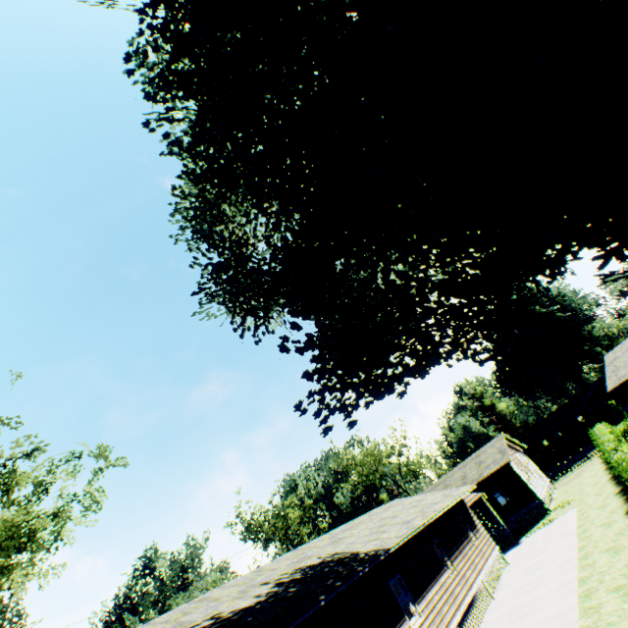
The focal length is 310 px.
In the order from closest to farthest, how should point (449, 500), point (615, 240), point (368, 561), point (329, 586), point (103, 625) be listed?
1. point (615, 240)
2. point (329, 586)
3. point (368, 561)
4. point (449, 500)
5. point (103, 625)

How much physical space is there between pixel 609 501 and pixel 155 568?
286 ft

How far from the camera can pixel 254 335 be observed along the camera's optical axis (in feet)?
54.5

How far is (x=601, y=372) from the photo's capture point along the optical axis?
6888 centimetres

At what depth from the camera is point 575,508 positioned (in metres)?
22.4

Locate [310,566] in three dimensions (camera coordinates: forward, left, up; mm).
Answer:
(12805, 140, -10304)

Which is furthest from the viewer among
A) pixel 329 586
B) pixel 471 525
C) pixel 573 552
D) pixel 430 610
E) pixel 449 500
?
pixel 471 525

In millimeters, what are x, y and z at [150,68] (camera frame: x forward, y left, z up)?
(11758, 6118, 9204)

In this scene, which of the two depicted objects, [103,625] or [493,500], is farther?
[103,625]

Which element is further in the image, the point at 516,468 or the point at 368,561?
the point at 516,468

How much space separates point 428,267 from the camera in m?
13.7

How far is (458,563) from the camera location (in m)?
16.9

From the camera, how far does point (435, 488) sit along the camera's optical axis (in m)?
35.0

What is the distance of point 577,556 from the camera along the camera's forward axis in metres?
15.0

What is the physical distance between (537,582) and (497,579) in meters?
4.02

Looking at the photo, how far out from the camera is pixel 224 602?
11094 millimetres

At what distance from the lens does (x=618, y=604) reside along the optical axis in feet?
32.5

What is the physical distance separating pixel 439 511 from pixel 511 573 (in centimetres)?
710

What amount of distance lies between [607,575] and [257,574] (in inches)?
543

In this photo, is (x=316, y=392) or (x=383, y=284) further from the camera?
(x=316, y=392)

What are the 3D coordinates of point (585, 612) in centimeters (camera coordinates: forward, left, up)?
(1062, -918, -1011)

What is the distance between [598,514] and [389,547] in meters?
15.0

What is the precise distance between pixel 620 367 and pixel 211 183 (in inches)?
1265
